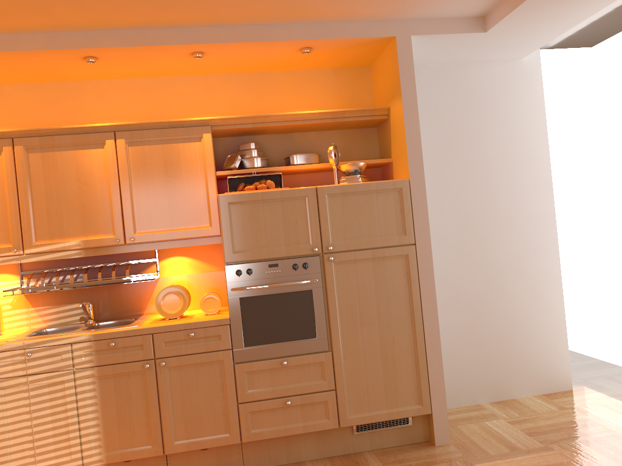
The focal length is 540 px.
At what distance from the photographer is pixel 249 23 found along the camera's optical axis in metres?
3.23

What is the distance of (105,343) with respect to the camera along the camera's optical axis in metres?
3.10

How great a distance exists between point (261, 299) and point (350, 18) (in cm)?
180

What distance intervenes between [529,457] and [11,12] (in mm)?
3742

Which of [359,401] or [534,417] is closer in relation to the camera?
[359,401]

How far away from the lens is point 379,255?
336 cm

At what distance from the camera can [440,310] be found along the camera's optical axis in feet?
13.3

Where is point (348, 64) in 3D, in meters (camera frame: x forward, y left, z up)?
(3.87, -0.27, 1.22)

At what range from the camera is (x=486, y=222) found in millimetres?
4110

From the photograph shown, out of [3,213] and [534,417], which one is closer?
[3,213]

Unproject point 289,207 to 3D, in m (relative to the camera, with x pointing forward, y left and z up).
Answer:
(3.29, 0.13, 0.16)

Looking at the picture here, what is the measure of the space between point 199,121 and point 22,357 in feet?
5.71

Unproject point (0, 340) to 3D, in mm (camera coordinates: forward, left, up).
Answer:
(3176, 1828, -636)

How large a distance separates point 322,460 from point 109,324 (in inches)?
63.9

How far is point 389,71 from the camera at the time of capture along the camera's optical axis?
3.59 m

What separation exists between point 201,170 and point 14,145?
1129 millimetres

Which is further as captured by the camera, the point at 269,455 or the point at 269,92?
the point at 269,92

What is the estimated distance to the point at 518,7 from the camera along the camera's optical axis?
312 centimetres

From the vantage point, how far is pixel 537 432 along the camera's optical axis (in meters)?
3.45

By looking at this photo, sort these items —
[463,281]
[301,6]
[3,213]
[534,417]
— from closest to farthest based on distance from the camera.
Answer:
[301,6] < [3,213] < [534,417] < [463,281]

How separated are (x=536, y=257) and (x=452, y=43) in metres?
1.75

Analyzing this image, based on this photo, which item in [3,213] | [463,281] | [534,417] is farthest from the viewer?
[463,281]

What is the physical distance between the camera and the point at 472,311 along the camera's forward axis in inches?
161
